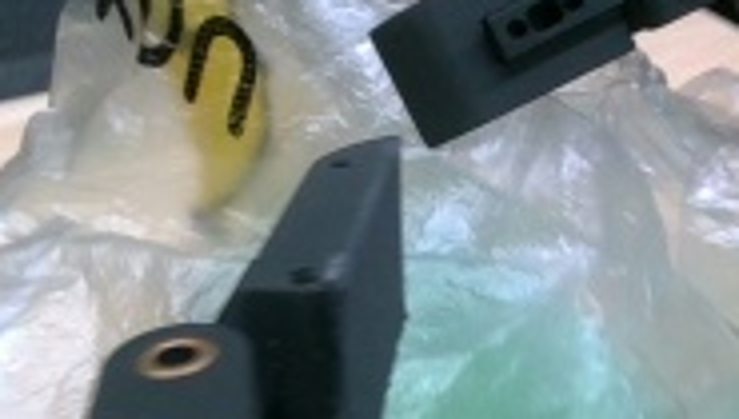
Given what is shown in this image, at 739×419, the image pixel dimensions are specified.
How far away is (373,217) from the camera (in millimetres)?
87

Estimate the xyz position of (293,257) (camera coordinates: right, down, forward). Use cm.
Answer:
(-0.6, 0.4, 7.8)

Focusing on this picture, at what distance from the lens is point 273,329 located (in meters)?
0.074

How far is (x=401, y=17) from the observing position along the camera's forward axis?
146 mm

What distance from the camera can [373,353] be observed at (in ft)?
0.280

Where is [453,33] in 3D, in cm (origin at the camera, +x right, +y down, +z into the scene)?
(1.4, -2.9, 14.4)

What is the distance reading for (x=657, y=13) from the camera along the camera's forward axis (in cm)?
13.5

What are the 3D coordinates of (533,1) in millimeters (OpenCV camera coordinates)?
(27, -34, 137)

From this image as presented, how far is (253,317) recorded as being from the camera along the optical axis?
0.241 ft

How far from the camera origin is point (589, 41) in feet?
0.459

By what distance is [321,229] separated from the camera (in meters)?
0.083

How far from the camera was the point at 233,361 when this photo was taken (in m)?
0.067
